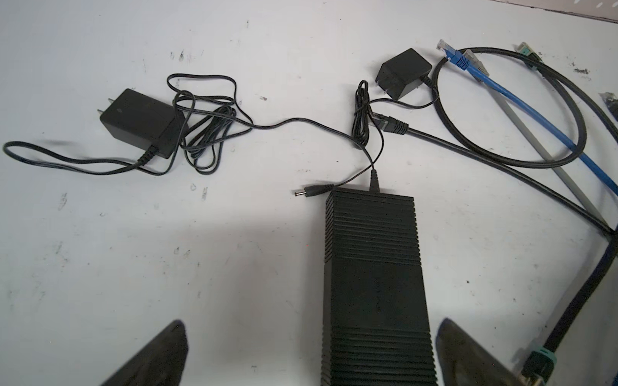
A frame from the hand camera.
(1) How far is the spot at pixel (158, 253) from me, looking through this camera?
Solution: 18.5 centimeters
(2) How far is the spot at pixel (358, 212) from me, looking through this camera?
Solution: 19.1 centimeters
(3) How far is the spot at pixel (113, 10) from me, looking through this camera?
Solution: 27.9 centimeters
